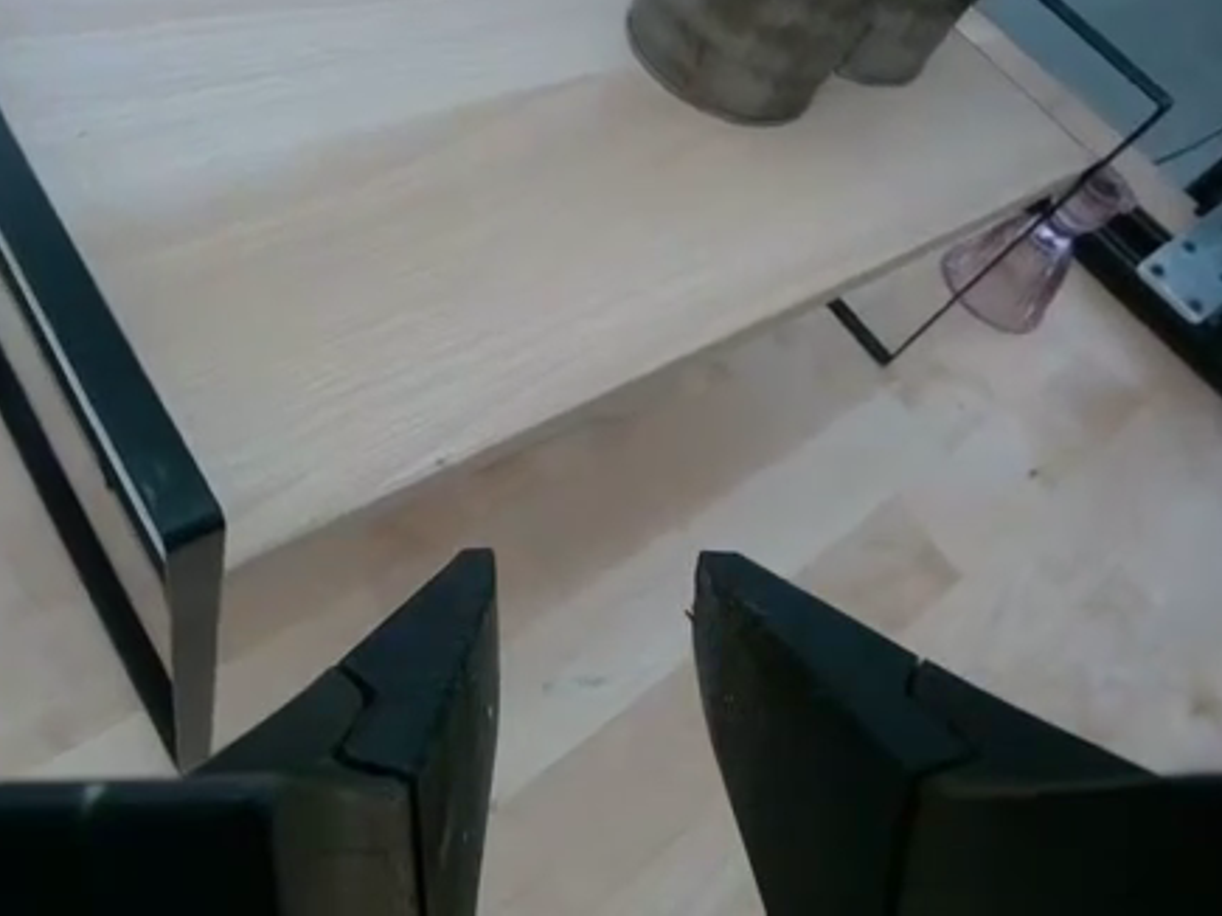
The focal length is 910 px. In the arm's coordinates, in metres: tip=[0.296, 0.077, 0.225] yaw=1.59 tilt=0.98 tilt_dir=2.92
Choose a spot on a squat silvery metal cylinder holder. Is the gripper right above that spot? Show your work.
Squat silvery metal cylinder holder: pixel (751, 1)
Where the gripper would land: (298, 860)
Gap right in the picture ≈ 0.084 m
Gap up in the picture ≈ 0.223 m
Picture right, in the arm's axes = (cos(yaw), sin(yaw)) = (cos(1.59), sin(1.59)) = (-0.019, 1.000)
Picture up, in the arm's axes = (-sin(yaw), cos(yaw)) = (-1.000, -0.019)
Move = gap right · picture right + gap up · picture up = 0.084 · (-0.019, 1.000) + 0.223 · (-1.000, -0.019) = (-0.225, 0.080) m
Goal = tip + move = (0.296, 0.077) + (-0.225, 0.080) = (0.071, 0.157) m
Length of the move = √((-0.225)² + 0.080²) = 0.239 m
Lined up (within 0.02 m)? 0.239 ≥ 0.02, so no
